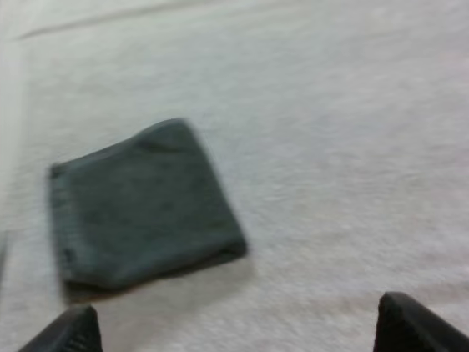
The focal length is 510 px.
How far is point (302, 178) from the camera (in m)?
0.43
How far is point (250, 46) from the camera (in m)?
0.55
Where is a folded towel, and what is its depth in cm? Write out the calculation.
Position in the image: (143, 205)
Edge pixels: (53, 233), (219, 184)
Span in pixels = √((219 − 53)² + (233 − 184)²) = 173 px
Actual span ≈ 14.1 cm
Distance = focal length × actual span ÷ span in pixels = 510 × 14.1 ÷ 173 = 41.6 cm
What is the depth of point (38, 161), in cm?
47.4
